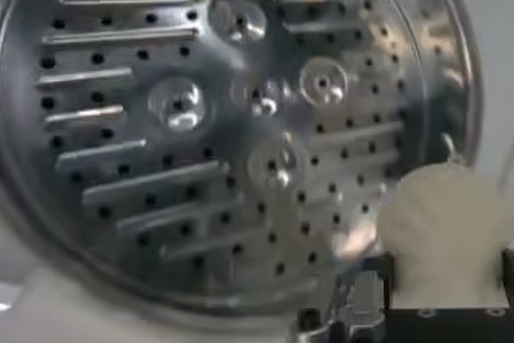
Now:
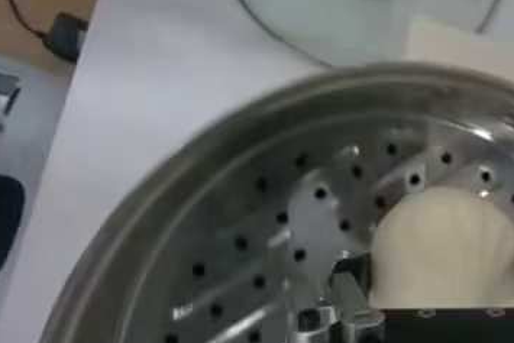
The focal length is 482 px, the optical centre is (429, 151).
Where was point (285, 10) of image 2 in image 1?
out of view
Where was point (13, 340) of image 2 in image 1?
out of view
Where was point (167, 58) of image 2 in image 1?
out of view
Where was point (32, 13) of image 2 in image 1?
out of view
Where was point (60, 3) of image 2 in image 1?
out of view
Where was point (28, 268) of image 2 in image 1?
out of view
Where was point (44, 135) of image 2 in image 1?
out of view
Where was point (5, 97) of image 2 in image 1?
out of view
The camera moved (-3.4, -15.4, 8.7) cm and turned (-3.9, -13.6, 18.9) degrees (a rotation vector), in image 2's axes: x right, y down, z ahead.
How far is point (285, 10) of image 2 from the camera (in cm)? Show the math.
In image 1: out of view, so can't triangulate
Depth by eye ~ 43.6 cm
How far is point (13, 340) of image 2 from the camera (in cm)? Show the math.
In image 1: out of view, so can't triangulate
Depth by eye ~ 34.9 cm
